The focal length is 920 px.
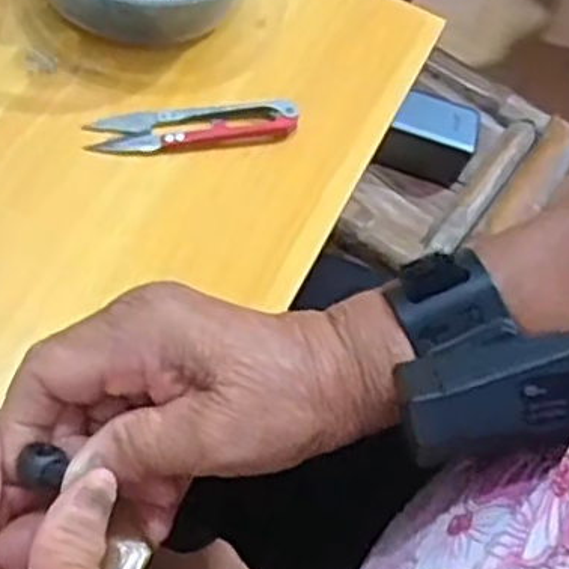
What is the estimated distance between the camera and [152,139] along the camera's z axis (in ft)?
1.41

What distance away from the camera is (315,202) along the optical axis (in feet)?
1.45

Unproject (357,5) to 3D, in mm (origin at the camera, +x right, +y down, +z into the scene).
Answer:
(41, -158, 512)

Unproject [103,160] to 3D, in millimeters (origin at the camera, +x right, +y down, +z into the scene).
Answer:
(-86, -59, 426)

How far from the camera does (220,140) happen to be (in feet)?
1.43

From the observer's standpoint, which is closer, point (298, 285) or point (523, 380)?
point (523, 380)

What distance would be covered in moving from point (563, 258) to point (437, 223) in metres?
0.45

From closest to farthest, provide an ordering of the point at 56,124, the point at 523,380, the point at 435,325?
1. the point at 523,380
2. the point at 435,325
3. the point at 56,124

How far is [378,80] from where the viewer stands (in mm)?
488

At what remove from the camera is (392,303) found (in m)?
0.34

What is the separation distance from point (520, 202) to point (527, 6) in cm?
55.9

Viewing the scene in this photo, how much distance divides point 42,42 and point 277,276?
168mm

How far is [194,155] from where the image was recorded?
43.2cm

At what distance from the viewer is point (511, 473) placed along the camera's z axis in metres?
0.31

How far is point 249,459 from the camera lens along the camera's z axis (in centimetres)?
30.8

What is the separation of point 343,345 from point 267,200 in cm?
12.6

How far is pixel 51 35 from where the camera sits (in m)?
0.45

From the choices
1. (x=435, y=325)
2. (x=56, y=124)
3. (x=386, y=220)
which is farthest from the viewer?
(x=386, y=220)

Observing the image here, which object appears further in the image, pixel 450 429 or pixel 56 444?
pixel 56 444

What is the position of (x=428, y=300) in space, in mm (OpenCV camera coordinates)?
(50, 5, 332)

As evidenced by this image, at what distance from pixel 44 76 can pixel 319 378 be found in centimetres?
22.0

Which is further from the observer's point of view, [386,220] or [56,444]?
[386,220]
